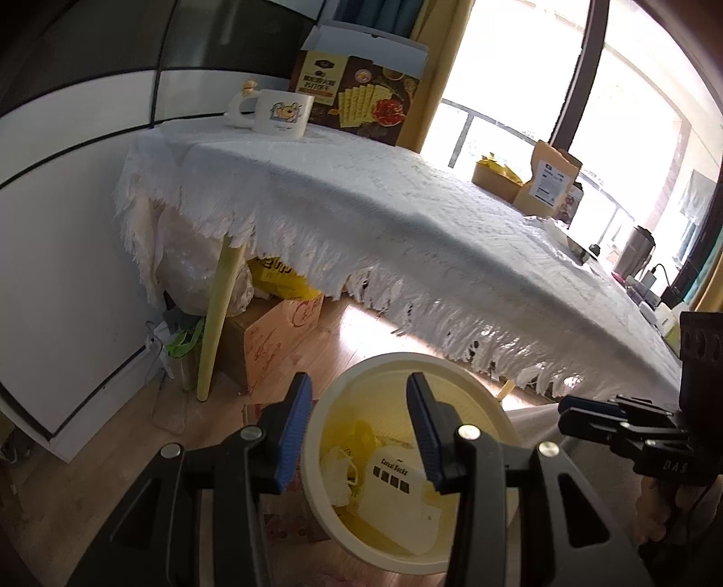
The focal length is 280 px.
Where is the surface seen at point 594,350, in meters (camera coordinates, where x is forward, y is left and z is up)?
(0.216, -0.257, -0.045)

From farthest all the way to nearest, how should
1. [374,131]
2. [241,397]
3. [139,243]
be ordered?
[241,397], [374,131], [139,243]

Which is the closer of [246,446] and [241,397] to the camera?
[246,446]

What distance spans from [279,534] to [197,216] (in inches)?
18.83

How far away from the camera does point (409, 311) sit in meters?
0.28

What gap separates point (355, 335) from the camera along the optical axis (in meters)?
1.11

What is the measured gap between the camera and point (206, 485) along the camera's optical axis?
6.1cm

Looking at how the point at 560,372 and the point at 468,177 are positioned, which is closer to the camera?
the point at 560,372

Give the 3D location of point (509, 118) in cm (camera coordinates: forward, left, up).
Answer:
(162.6, -125.2, 155.4)

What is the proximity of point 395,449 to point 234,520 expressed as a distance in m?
0.27

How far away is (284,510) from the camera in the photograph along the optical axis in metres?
0.33

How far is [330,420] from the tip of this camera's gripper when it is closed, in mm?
134

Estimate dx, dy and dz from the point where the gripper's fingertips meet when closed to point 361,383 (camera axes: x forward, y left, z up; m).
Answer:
(0.138, -0.004, -0.040)

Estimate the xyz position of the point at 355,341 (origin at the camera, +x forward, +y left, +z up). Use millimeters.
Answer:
(1086, 8, -131)

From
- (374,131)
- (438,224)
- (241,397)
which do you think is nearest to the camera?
(438,224)

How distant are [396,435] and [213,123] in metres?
0.60

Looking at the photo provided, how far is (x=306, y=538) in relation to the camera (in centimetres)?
31.0

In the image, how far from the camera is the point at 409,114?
0.66 meters

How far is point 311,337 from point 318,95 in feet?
2.68

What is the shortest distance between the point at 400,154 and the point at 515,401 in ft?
3.53

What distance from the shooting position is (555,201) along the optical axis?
50.0cm

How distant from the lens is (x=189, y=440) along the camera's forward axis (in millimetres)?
613

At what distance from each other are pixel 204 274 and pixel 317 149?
1.134ft

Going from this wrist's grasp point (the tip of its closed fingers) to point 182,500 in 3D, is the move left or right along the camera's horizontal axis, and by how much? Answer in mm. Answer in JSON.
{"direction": "left", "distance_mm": 46}

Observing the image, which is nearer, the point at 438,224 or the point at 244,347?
the point at 438,224

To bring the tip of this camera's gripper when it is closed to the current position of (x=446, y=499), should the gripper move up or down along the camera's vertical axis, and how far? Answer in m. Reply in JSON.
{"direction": "down", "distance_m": 0.140}

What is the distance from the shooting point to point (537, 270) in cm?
25.1
